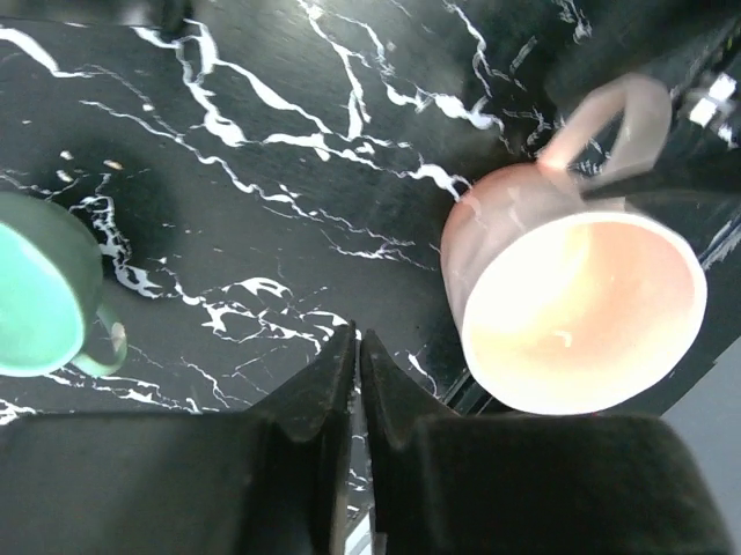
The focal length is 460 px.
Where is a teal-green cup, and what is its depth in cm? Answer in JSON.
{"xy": [35, 303], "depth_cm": 24.7}
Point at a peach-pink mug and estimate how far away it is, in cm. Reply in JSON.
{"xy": [579, 312], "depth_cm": 22.3}
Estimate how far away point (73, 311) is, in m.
0.203
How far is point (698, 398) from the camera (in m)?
0.293
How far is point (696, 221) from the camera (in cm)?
23.9
